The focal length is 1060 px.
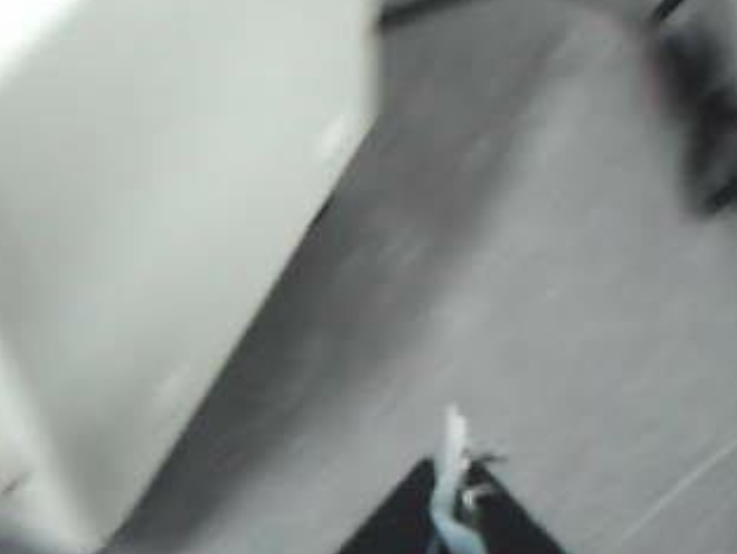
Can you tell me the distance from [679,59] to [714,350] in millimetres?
152

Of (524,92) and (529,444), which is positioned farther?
(524,92)

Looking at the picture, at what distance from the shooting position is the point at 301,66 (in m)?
0.357

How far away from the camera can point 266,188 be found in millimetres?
360

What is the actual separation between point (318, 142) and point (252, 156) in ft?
0.191

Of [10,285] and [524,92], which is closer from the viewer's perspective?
[10,285]

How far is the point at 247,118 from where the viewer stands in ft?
1.083

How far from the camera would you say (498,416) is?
393 millimetres

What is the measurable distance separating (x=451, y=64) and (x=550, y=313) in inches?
6.24

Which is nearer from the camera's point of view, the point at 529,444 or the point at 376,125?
the point at 529,444

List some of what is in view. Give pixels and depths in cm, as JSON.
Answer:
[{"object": "oven", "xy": [156, 170], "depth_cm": 28.4}]

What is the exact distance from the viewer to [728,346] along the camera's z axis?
1.355 ft

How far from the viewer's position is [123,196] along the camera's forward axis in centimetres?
27.3

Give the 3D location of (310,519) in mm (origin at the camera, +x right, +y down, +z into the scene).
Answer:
(-20, 84, 367)

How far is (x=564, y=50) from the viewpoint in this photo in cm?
53.0

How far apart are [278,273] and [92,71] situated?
19.9 cm

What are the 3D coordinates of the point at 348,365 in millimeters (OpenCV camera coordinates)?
(-8, 34, 408)

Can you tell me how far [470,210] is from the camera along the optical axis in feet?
1.507
